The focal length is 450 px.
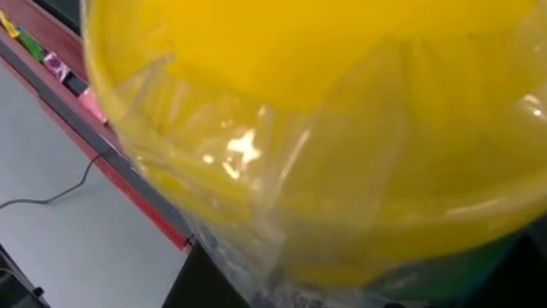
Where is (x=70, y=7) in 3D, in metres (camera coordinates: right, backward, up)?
(-0.196, -0.445, 0.142)

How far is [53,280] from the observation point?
133.1 centimetres

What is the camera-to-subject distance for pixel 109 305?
125.3 cm

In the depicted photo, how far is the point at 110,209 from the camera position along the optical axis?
1.39 metres

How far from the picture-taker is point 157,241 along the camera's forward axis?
1.29 metres

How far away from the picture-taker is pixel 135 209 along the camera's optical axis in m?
1.36

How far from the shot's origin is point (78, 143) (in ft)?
4.79

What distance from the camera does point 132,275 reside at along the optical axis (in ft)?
4.17

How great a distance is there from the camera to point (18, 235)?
142.5 centimetres

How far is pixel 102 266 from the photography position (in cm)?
130.8

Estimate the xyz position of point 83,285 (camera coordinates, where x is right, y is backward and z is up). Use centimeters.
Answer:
(-52.3, -129.9, -36.5)

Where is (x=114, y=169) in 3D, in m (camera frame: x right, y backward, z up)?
(-0.450, -1.324, -0.044)
